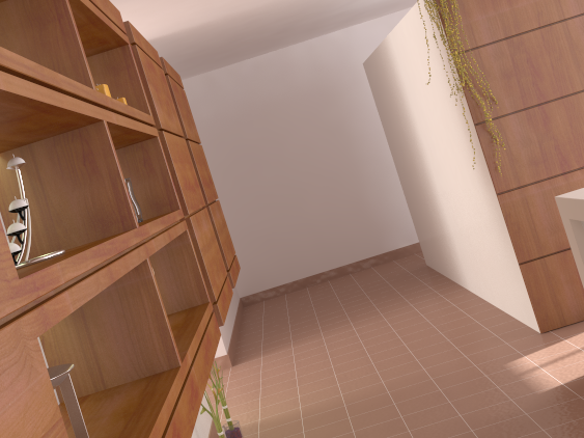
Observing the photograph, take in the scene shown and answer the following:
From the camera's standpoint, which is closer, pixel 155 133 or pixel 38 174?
pixel 38 174

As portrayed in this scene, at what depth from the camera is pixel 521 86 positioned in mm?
5078

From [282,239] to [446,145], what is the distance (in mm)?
4001

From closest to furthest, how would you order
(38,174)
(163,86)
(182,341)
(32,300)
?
(32,300)
(38,174)
(182,341)
(163,86)

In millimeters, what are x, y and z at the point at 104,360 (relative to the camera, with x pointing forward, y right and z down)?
(2166, -442, 333)

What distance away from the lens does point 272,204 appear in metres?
9.80

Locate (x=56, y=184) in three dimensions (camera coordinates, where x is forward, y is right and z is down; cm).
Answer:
(214, -56, -8)

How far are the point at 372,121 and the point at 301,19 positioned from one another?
199 cm

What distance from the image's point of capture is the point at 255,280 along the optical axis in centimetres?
984

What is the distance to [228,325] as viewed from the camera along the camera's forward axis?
7.67 m

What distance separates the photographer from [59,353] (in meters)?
2.16

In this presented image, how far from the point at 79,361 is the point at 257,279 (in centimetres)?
768

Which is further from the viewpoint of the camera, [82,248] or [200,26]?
[200,26]

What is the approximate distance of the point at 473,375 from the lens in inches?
188

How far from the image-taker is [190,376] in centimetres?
227

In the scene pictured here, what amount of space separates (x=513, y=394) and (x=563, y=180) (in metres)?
1.40

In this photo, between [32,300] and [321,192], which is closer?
[32,300]

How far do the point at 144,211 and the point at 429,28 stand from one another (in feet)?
9.14

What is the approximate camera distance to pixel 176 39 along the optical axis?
7.13 m

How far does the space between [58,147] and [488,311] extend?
14.5ft

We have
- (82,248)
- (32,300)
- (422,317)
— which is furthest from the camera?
(422,317)

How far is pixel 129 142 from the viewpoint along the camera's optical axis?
3046 millimetres

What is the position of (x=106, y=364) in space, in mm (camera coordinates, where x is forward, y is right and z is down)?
(2168, -437, 342)
